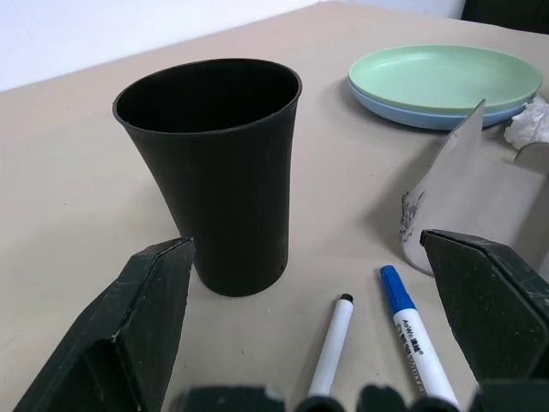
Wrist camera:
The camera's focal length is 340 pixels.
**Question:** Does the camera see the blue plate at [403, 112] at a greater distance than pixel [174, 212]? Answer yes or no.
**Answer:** yes

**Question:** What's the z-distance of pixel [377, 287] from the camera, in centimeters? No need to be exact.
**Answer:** 20

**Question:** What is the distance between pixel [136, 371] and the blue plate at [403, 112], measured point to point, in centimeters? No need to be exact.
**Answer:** 32

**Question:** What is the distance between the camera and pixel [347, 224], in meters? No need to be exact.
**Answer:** 0.23

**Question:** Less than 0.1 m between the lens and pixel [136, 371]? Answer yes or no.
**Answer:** yes

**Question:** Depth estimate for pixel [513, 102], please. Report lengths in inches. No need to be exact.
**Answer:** 12

